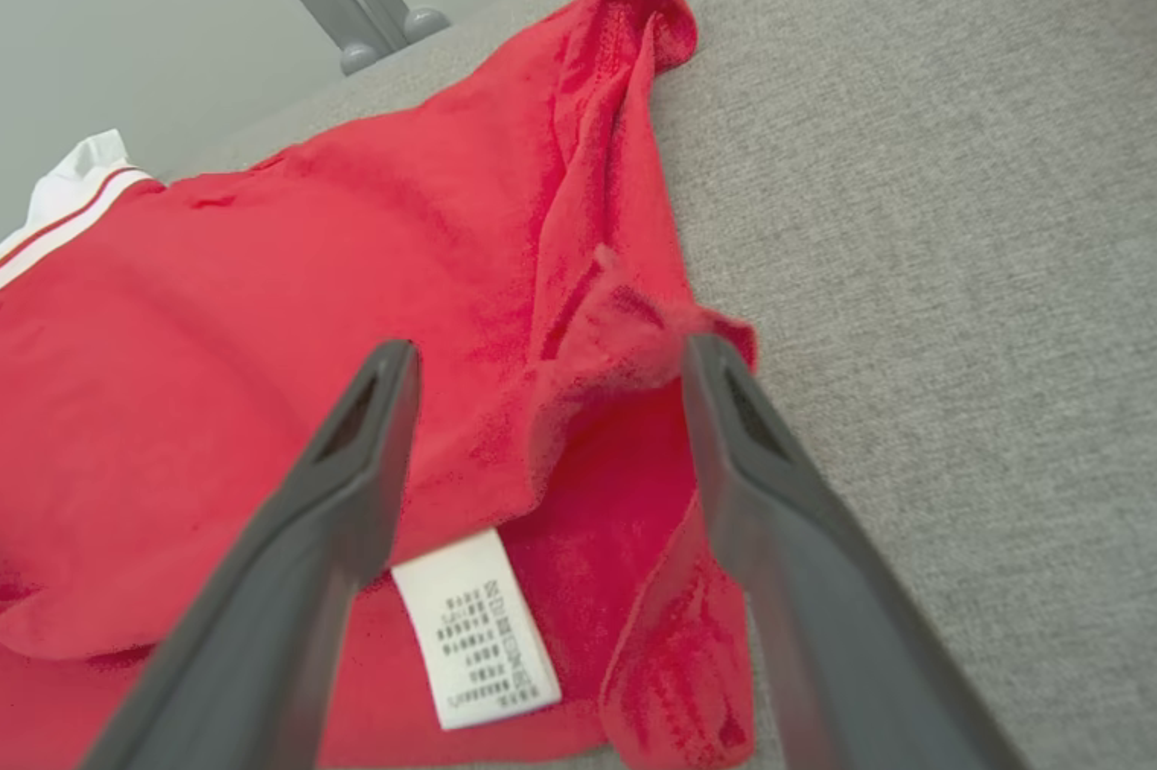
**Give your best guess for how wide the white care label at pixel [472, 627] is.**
approximately 2.3 cm

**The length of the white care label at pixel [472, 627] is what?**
approximately 3.3 cm

